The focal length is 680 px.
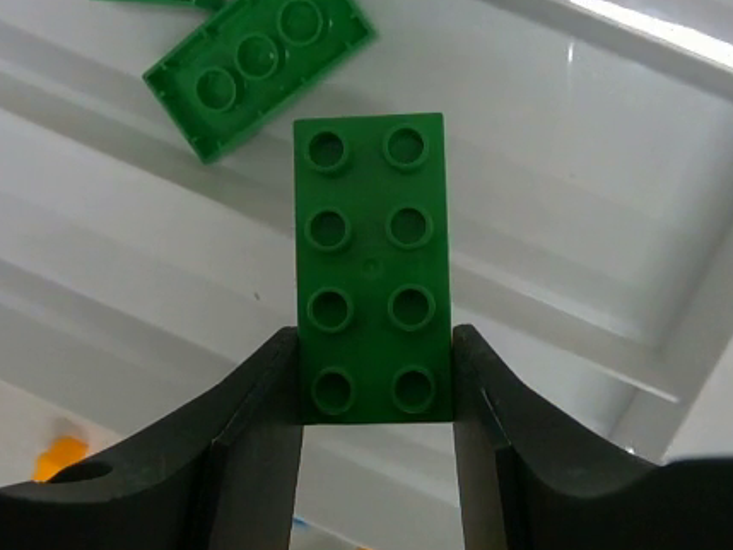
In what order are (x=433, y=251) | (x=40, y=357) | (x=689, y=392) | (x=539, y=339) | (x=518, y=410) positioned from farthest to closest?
(x=40, y=357), (x=539, y=339), (x=689, y=392), (x=433, y=251), (x=518, y=410)

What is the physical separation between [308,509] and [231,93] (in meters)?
0.126

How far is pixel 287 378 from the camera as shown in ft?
0.402

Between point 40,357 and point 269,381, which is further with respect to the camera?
point 40,357

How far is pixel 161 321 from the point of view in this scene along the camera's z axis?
23.6 centimetres

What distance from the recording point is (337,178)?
0.443 ft

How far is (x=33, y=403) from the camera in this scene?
0.261 meters

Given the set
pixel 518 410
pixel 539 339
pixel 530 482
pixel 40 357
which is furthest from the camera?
pixel 40 357

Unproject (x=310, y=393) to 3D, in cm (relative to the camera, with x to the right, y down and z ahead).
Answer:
(-1.1, 2.3, 13.5)

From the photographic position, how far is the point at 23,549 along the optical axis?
0.152 feet

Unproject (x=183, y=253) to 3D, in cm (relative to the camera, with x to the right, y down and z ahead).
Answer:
(-6.0, -0.7, 22.6)

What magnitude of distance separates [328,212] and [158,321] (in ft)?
0.408

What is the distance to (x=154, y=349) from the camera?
0.240 meters

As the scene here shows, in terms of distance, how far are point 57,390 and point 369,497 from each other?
0.105 m

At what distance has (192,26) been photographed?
0.202 m

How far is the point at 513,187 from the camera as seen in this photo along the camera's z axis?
19.7 cm

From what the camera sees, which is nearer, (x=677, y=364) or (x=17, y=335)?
(x=677, y=364)

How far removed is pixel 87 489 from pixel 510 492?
0.040 meters

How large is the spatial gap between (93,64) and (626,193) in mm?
167

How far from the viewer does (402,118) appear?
133 millimetres

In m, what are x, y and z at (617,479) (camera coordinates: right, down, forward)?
(0.025, 0.020, 0.066)

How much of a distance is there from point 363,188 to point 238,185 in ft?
0.288

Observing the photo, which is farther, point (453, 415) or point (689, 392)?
point (689, 392)
